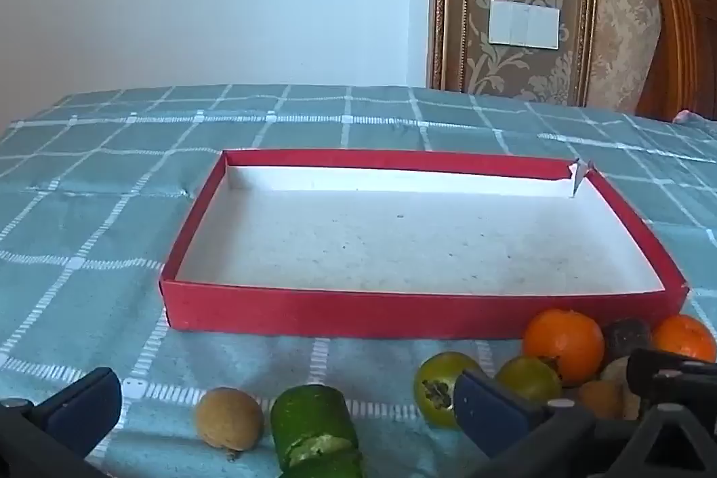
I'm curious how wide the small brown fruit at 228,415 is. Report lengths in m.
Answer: 0.029
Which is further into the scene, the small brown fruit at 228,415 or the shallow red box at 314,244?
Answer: shallow red box
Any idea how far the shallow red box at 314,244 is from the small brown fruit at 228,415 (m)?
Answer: 0.166
